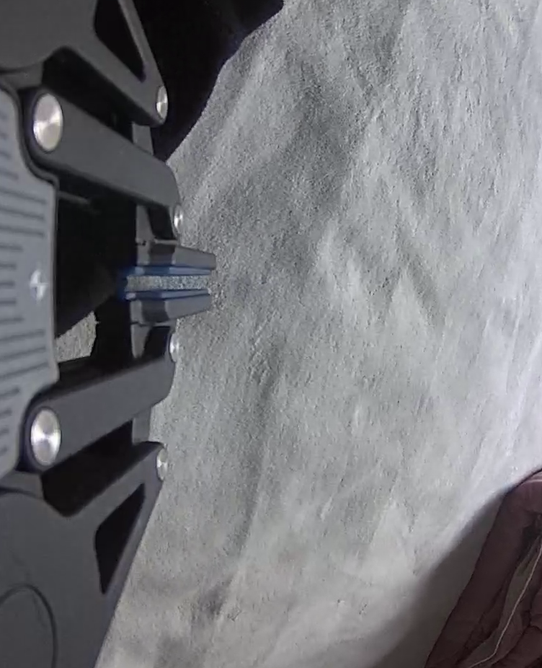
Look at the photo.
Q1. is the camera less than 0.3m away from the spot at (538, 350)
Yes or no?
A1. No

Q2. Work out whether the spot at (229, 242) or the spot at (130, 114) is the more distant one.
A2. The spot at (229, 242)

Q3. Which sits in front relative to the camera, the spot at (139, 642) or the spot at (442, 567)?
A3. The spot at (139, 642)

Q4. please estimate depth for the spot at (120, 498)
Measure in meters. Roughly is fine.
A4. 0.08m

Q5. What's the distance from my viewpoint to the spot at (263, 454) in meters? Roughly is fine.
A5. 0.22m

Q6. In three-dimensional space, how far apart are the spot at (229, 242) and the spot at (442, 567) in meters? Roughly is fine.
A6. 0.42m

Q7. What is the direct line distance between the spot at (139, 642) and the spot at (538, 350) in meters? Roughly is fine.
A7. 0.39m

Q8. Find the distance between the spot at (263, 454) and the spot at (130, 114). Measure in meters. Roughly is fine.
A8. 0.16m

